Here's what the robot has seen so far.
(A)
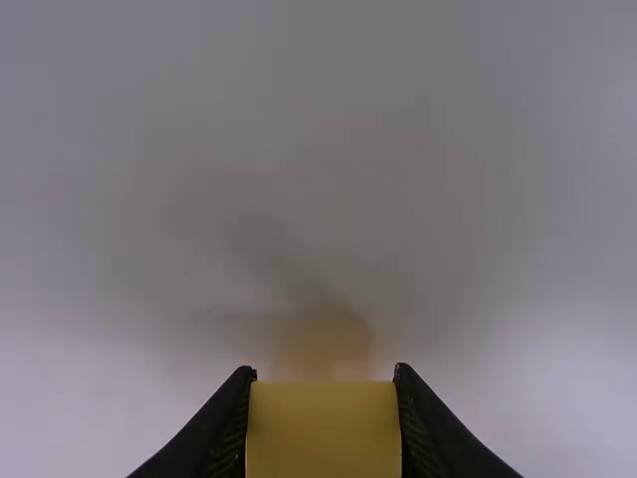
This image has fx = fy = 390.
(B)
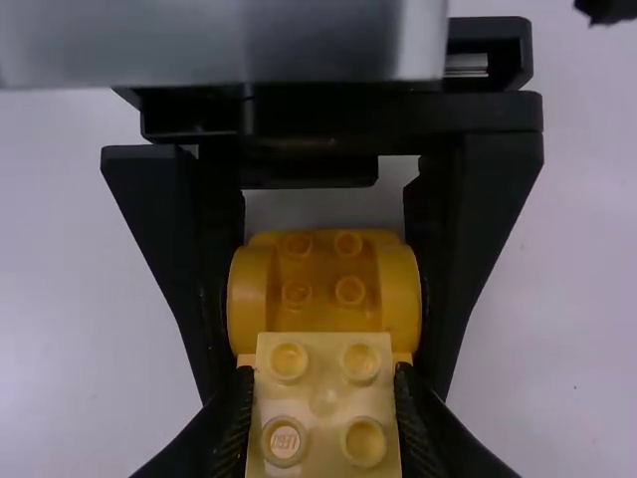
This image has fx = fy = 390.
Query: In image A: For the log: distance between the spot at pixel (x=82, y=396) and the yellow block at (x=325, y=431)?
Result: 9.1cm
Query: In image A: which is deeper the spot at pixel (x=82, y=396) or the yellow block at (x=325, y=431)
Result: the spot at pixel (x=82, y=396)
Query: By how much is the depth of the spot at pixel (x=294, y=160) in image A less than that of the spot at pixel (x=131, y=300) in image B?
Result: 7.5cm
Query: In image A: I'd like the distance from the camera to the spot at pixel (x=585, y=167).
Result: 6.9cm
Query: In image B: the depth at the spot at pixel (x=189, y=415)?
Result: 12.5cm
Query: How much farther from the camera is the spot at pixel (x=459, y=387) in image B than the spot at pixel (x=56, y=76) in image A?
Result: 6.3cm
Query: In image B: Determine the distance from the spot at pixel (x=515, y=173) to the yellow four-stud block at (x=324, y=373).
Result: 6.3cm
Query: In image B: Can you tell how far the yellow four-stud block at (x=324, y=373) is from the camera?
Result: 8.8cm
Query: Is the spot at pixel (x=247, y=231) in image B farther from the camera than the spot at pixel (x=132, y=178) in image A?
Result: yes
